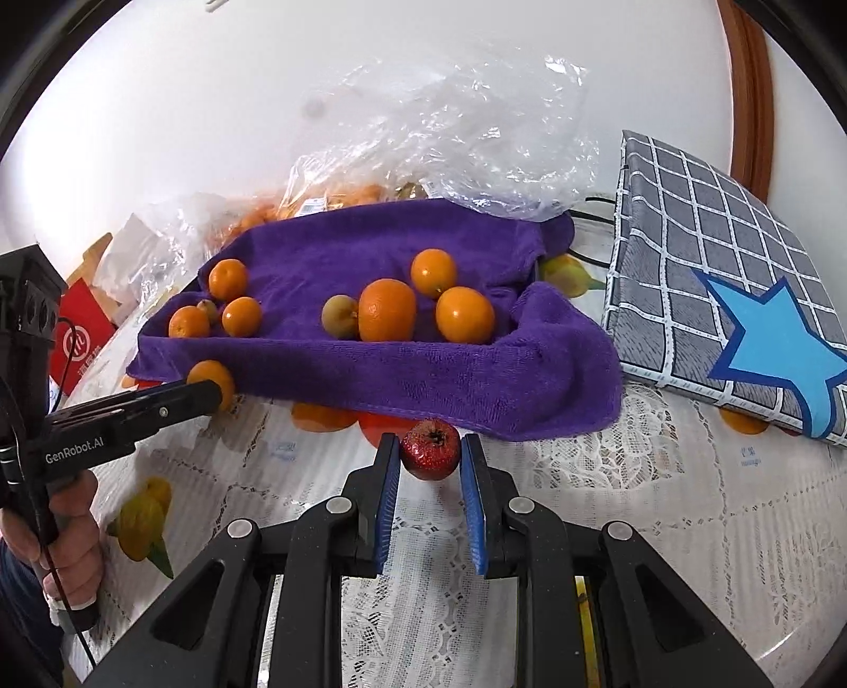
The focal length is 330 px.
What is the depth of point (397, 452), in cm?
11.0
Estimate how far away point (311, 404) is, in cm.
17.7
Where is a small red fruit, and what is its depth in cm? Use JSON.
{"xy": [430, 452], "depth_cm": 11.0}
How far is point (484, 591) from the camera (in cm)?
9.7
